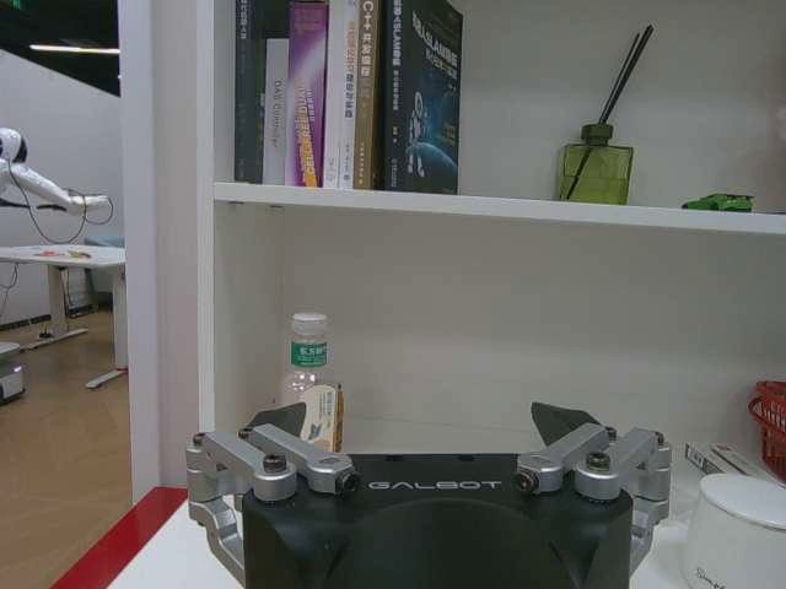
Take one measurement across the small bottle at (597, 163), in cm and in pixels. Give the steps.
Real size: about 8.6 cm
Opposite edges: (563, 159), (630, 167)
Size in pixels = sqrt((630 - 563)^2 + (167 - 159)^2) = 67 px
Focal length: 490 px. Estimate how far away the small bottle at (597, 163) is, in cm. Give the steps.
Depth = focal length * real size / size in pixels = 490 * 8.6 / 67 = 62.9 cm
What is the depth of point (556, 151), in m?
0.67
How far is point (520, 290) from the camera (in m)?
0.70
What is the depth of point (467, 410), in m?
0.74
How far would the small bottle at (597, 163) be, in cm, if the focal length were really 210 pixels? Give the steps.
Depth = focal length * real size / size in pixels = 210 * 8.6 / 67 = 27.0 cm
